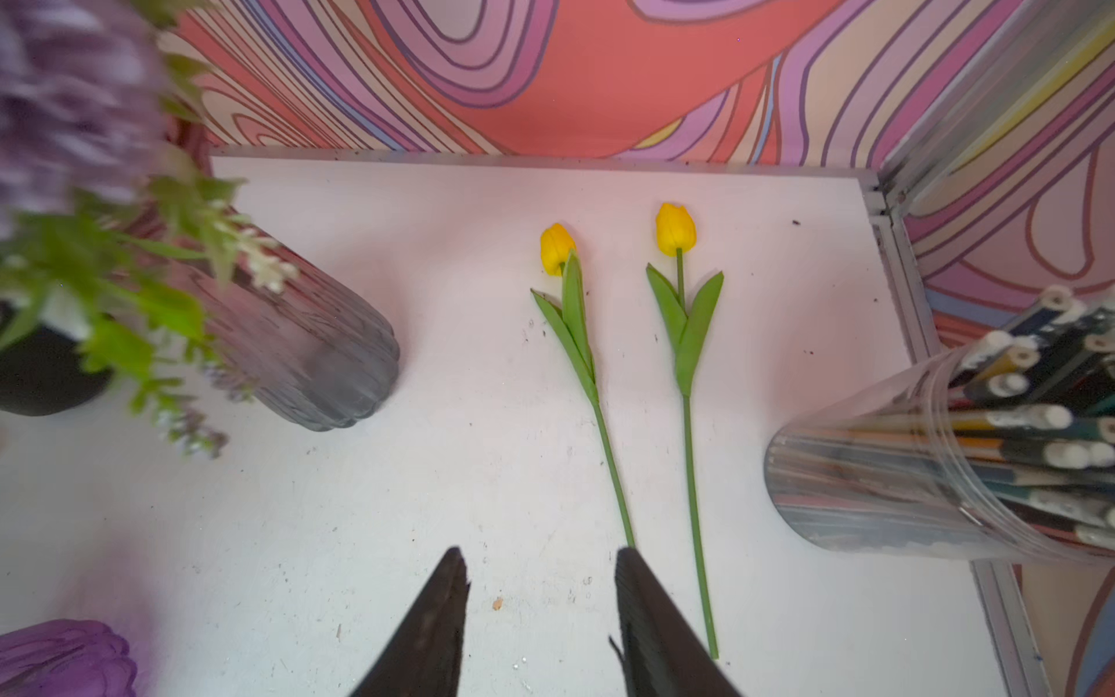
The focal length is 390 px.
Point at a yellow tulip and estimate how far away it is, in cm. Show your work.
Location: (559, 243)
Opposite edges: (544, 267), (565, 230)
Span in the image = sqrt((565 - 544)^2 + (267 - 230)^2) = 43 px
True span ≈ 3.8 cm
Distance = focal length * true span / span in the image = 390 * 3.8 / 43 = 34.5 cm
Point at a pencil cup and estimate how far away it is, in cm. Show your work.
Location: (873, 482)
Opposite edges: (938, 556), (946, 353)
Span in the image = sqrt((946 - 938)^2 + (556 - 353)^2) = 203 px
True span ≈ 9.8 cm
Distance = focal length * true span / span in the image = 390 * 9.8 / 203 = 18.8 cm
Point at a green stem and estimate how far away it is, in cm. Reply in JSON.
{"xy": [691, 470], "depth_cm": 29.3}
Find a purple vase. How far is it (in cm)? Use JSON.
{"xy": [75, 661], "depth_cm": 24.0}
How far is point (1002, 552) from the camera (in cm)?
16.1
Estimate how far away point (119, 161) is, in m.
0.071
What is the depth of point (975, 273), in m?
0.321
